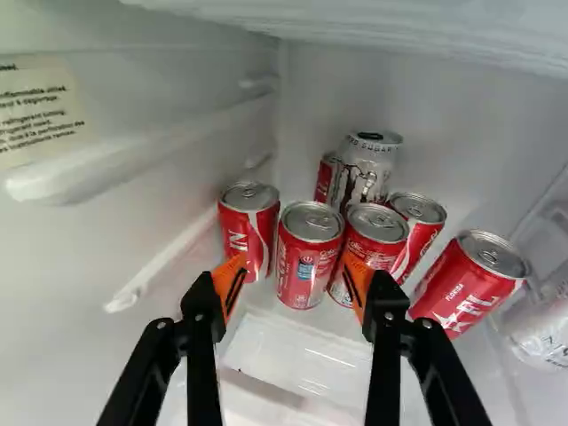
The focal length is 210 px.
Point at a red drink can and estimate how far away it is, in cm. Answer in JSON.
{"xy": [311, 228], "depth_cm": 17.1}
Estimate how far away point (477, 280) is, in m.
0.162
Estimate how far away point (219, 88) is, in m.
0.176
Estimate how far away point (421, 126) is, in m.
0.267
